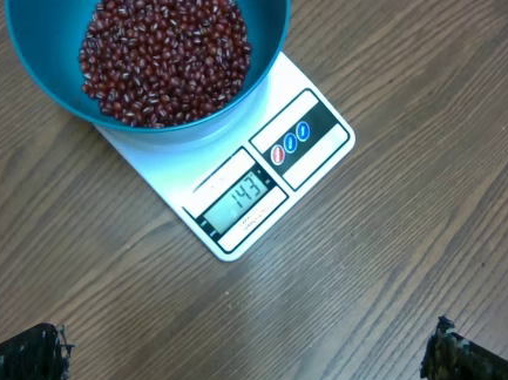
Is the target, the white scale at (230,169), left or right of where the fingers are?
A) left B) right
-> A)
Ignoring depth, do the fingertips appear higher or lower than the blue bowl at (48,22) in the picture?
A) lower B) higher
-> A)
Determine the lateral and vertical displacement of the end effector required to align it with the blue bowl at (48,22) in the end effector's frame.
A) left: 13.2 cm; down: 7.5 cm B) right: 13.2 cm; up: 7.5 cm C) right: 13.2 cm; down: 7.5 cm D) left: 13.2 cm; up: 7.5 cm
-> D)
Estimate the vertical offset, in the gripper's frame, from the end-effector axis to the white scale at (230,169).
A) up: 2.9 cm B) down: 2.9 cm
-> B)
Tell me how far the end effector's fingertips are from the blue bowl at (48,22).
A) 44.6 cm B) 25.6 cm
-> B)
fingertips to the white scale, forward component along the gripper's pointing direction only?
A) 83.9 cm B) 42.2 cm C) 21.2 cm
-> C)
